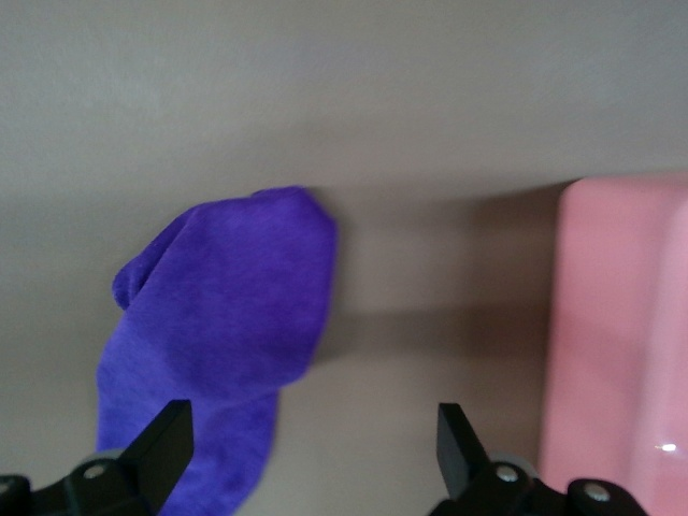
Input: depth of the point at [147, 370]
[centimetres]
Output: Roughly 23.0 centimetres.
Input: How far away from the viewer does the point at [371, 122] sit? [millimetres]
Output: Roughly 228 millimetres.
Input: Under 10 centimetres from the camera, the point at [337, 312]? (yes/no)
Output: No.
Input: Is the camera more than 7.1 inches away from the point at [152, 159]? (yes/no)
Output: Yes.
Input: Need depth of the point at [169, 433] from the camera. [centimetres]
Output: Roughly 12.9 centimetres.
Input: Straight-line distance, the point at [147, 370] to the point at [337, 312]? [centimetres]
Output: Roughly 11.3 centimetres.
